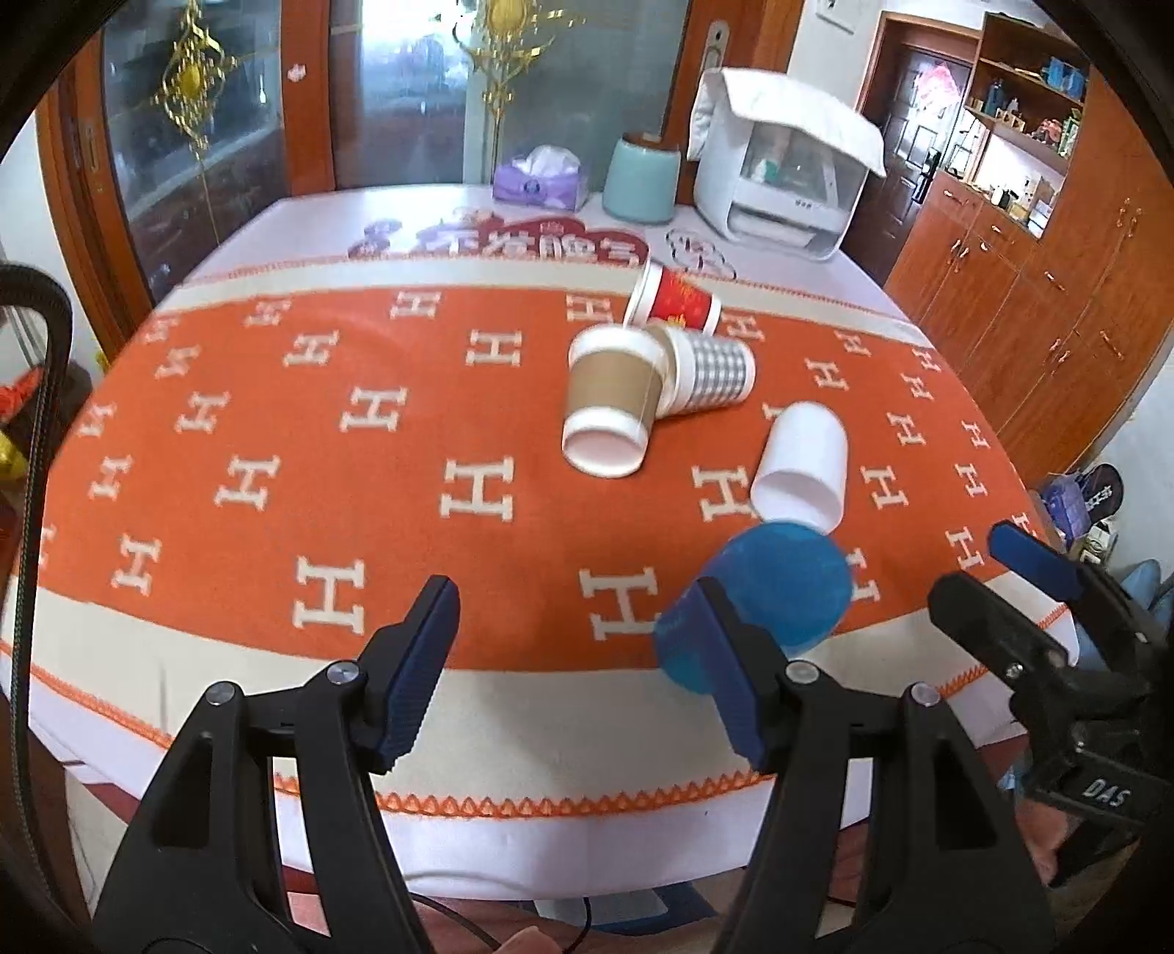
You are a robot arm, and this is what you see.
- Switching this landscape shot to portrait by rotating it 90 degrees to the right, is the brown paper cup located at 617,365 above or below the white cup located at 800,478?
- above
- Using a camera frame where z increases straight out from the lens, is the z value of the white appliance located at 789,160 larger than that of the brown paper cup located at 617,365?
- yes
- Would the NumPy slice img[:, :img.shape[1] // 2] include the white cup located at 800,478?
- no
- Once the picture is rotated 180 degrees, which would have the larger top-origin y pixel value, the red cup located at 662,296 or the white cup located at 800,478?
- the red cup
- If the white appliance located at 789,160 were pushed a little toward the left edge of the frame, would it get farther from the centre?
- no
